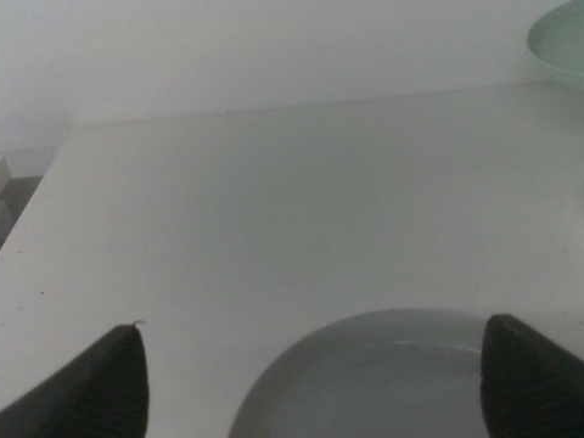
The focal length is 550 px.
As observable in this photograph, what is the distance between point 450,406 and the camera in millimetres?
275

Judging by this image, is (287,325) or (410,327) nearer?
(410,327)

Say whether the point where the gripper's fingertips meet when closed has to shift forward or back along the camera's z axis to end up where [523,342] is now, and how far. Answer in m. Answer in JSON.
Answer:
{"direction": "back", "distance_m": 0.019}

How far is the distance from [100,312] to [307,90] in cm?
34.4

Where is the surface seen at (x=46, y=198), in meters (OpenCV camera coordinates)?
(-0.215, -0.018, 0.490)

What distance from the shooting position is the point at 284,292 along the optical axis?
1.180 feet

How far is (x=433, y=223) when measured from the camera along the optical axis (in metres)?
0.407

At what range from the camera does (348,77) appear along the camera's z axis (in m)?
0.597

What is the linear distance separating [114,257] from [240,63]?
10.61 inches

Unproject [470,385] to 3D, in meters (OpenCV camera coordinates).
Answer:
(0.093, 0.086, 0.285)

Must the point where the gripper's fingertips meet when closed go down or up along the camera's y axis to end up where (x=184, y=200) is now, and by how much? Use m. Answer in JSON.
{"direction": "up", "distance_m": 0.045}

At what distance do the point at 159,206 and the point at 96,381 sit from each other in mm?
379

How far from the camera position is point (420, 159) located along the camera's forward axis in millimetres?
486

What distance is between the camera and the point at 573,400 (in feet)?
0.271

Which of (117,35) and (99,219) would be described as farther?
(117,35)

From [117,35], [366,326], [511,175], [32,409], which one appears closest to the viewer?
[32,409]

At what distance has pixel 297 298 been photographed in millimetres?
354

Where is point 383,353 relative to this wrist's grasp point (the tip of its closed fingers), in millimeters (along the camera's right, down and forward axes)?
(45, 46, 188)

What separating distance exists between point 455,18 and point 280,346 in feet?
1.357

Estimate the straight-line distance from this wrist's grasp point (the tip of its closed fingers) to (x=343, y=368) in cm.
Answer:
18.9

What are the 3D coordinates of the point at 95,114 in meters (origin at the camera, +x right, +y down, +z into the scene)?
(-0.214, -0.113, 0.607)

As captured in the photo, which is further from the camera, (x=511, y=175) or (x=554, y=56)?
(x=554, y=56)

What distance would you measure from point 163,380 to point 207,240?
129 millimetres

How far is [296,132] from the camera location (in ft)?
1.821

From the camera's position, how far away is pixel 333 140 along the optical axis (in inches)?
20.96

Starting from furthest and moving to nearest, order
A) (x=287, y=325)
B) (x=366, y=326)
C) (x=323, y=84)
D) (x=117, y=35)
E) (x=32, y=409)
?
(x=323, y=84) > (x=117, y=35) > (x=287, y=325) > (x=366, y=326) > (x=32, y=409)

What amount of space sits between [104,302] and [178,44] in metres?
0.308
